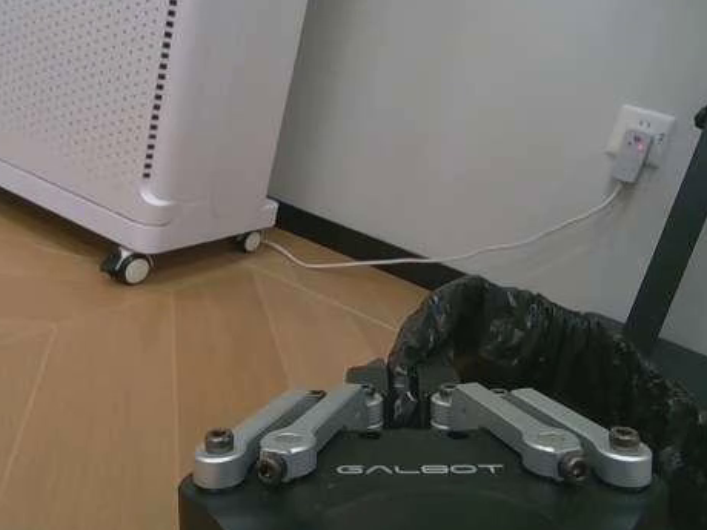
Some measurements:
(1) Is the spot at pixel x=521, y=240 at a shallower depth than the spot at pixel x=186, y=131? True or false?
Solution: false
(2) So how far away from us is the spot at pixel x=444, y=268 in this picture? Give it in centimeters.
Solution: Estimated at 117.9 cm.
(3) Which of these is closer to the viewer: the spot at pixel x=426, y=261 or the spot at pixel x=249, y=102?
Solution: Pretty sure it's the spot at pixel x=249, y=102.
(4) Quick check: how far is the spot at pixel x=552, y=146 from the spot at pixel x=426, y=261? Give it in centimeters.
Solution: I'd say 31.7 cm.
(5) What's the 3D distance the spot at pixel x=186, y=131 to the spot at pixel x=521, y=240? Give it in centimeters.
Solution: Straight line: 61.3 cm.
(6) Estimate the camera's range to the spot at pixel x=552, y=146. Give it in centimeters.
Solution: Roughly 104.4 cm.
